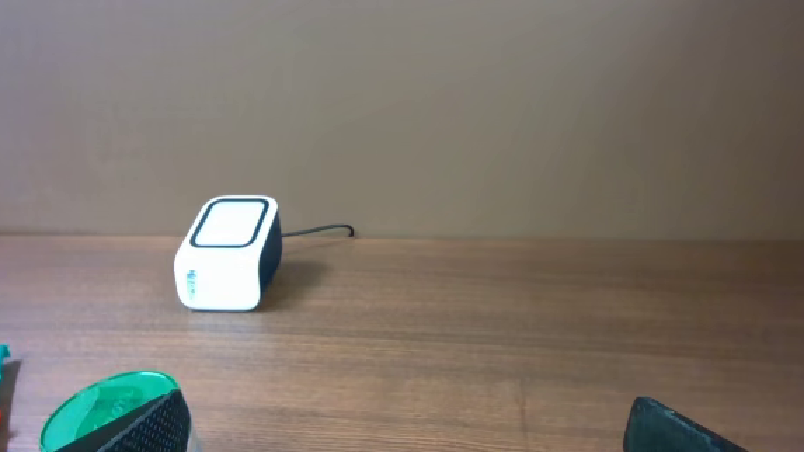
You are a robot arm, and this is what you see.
<question>In a straight line, is the small white scanner within 8 inches of where the gripper's fingertips are? (yes/no)</question>
<answer>no</answer>
<question>Tell me: is the green-lidded jar closer to or farther from the camera than the small white scanner?</question>
<answer>closer</answer>
<question>To sit in the horizontal centre of the image, should the green-lidded jar move right or left?</question>
<answer>right</answer>
<question>Which way does the green-lidded jar have to go in the picture to reach the small white scanner? Up or down?</question>
<answer>up</answer>
